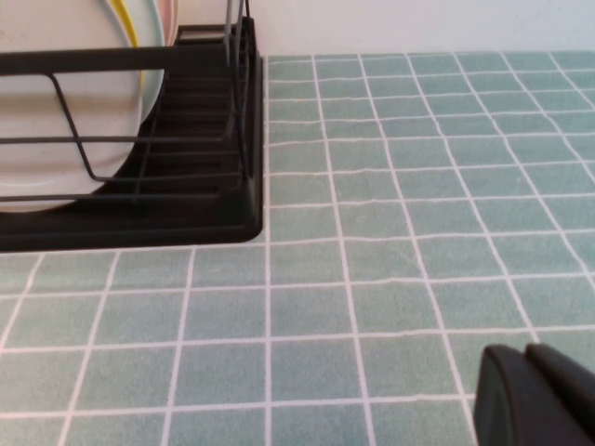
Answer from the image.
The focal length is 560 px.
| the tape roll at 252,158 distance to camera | no tape roll in view |
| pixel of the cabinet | not found |
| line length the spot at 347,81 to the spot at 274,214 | 20 centimeters |
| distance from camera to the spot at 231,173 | 38 centimeters |
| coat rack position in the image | can't see any coat rack |
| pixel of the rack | 215,214 |
